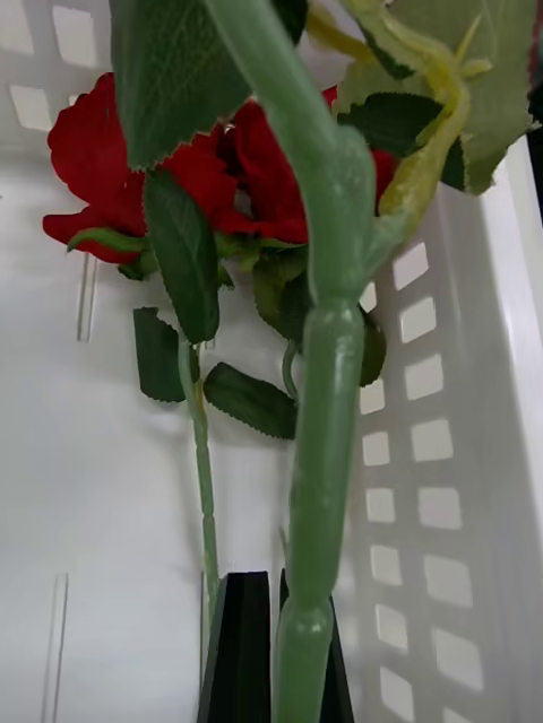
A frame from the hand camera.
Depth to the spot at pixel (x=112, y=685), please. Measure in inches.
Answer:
6.9 inches
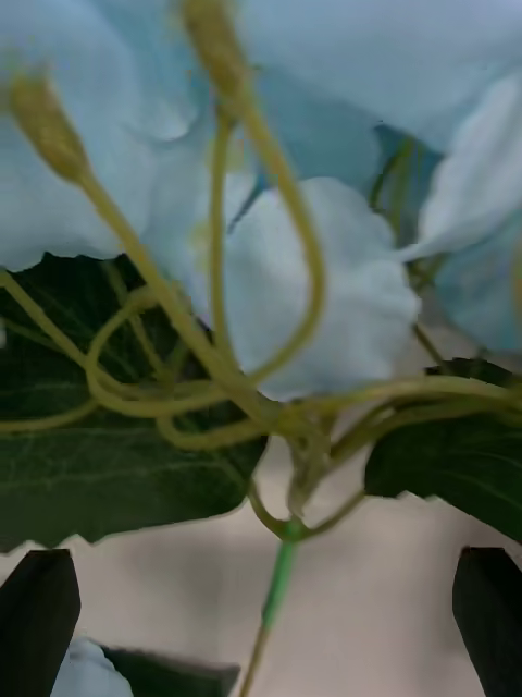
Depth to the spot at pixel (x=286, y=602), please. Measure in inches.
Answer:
5.6 inches
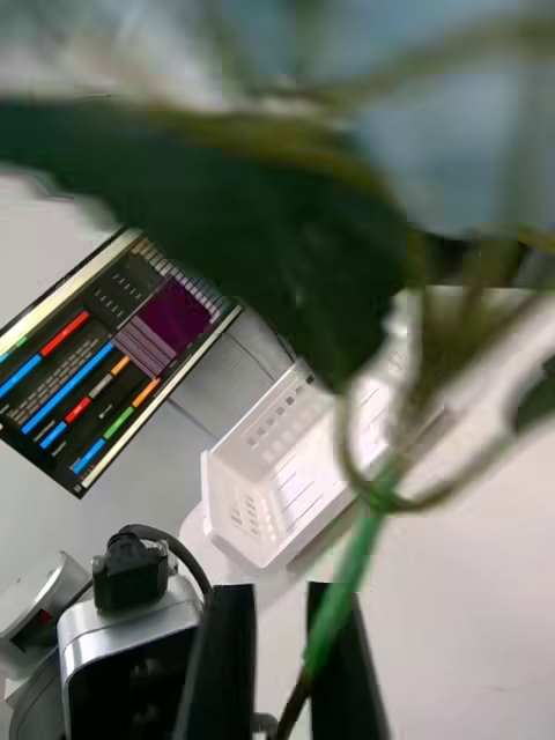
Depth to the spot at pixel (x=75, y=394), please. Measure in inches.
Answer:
69.8 inches
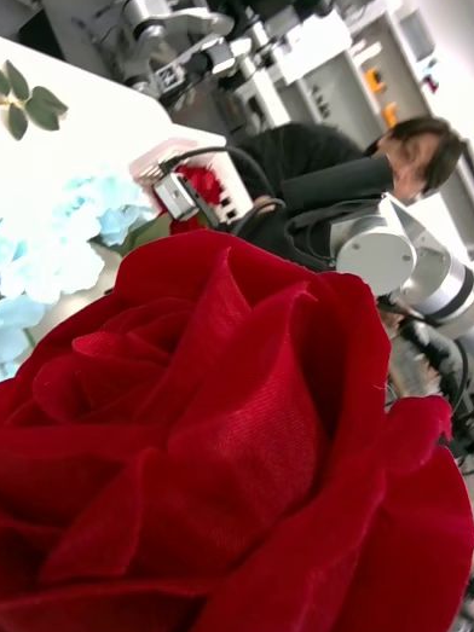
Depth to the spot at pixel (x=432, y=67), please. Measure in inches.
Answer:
189.5 inches
